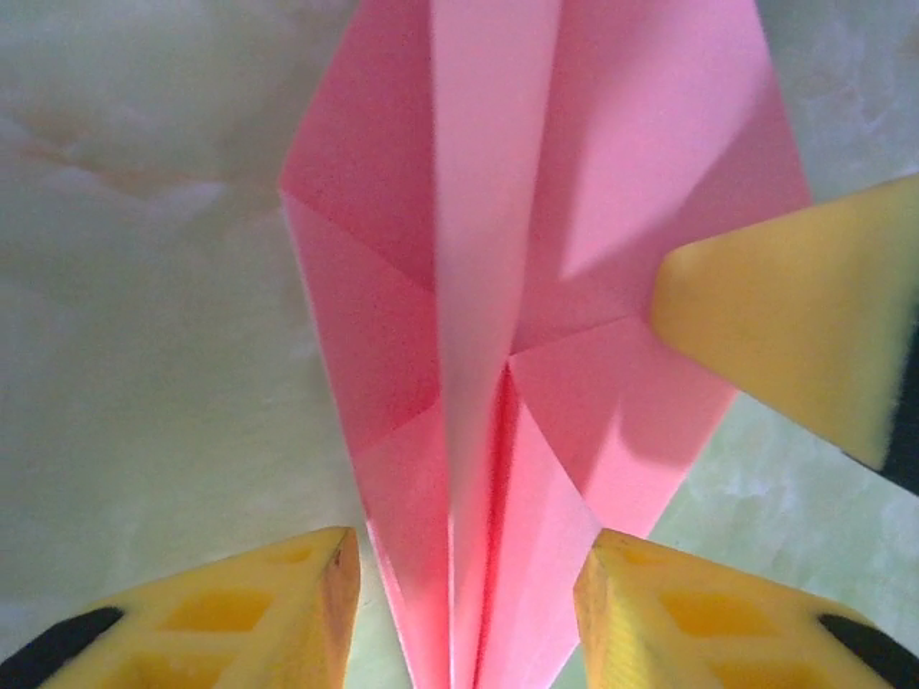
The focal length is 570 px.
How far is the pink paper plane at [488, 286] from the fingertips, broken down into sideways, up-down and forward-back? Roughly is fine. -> Right 4 millimeters, up 28 millimeters, forward 34 millimeters
